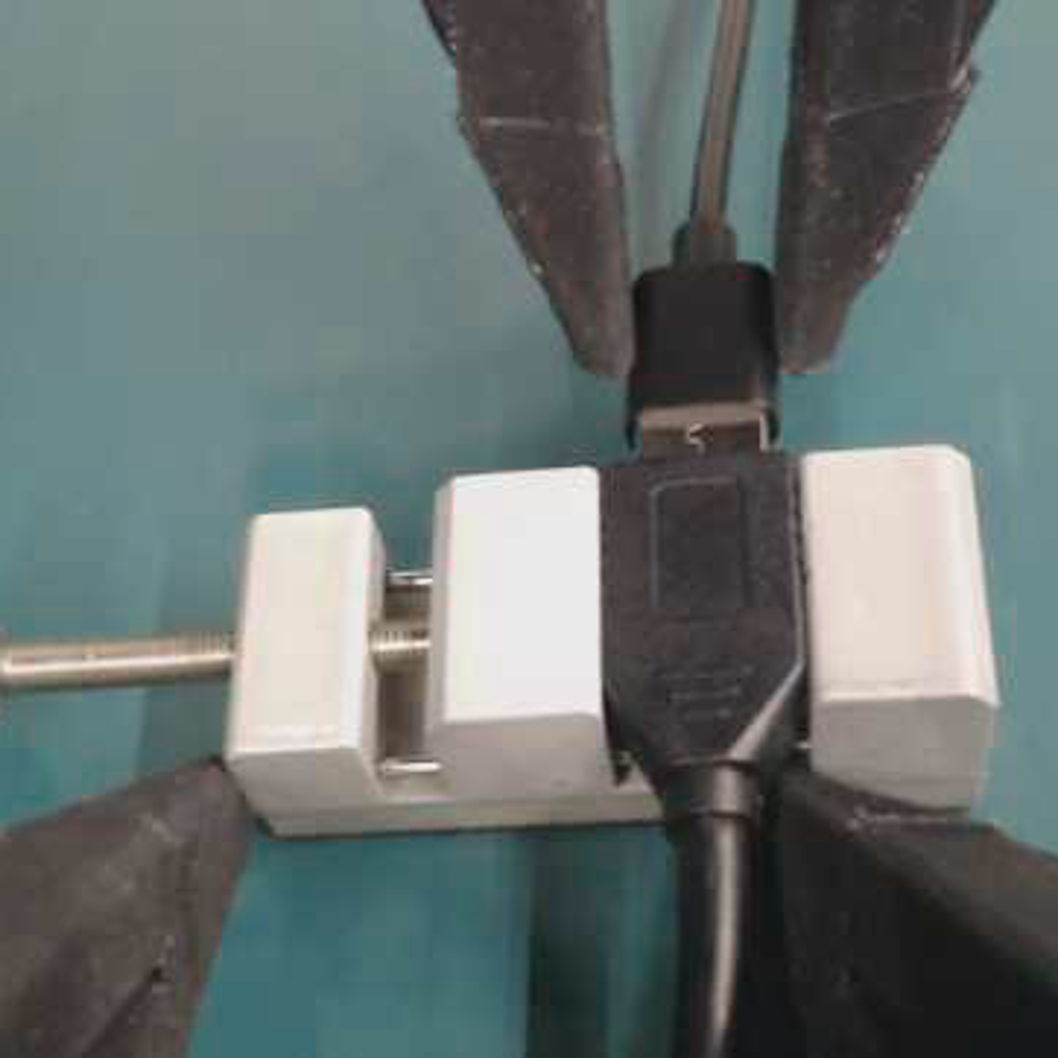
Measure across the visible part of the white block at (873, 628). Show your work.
True size ≈ 1.5 cm
Opposite edges: (809, 631), (990, 624)
Size in pixels = sqrt((990 - 809)^2 + (631 - 624)^2) = 181 px
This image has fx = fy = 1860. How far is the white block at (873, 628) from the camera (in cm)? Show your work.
Depth = focal length * true size / size in pixels = 1860 * 1.5 / 181 = 15.4 cm
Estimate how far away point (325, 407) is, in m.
0.191
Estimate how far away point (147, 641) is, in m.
0.171
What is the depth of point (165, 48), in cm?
22.0
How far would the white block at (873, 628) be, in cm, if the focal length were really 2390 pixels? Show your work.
Depth = focal length * true size / size in pixels = 2390 * 1.5 / 181 = 19.8 cm
